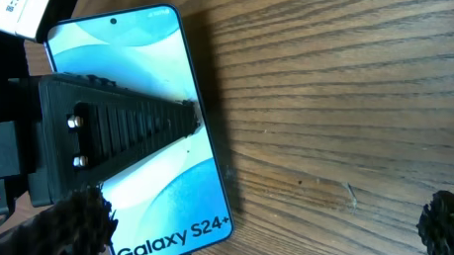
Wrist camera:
To center the phone on the tool axis, the gripper moves 4 inches left and 1 inch up.
Depth-wise, along the approach, the phone lies in front of the fingers by 4 inches.
